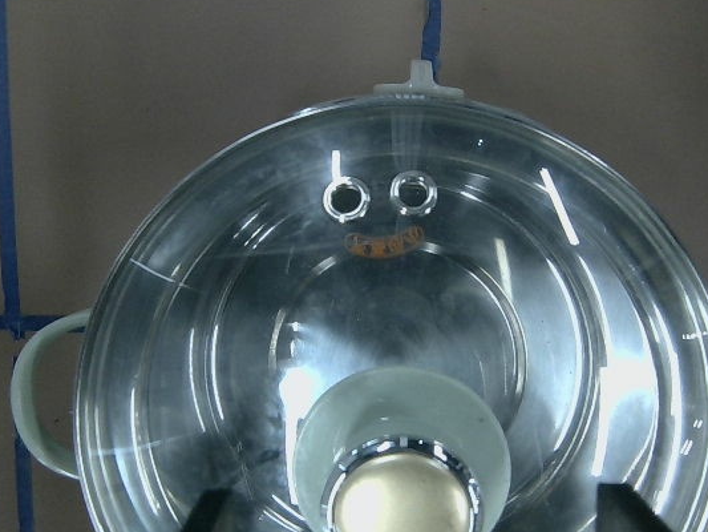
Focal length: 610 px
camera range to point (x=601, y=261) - 230mm
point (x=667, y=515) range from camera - 225mm
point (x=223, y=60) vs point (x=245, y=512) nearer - point (x=245, y=512)
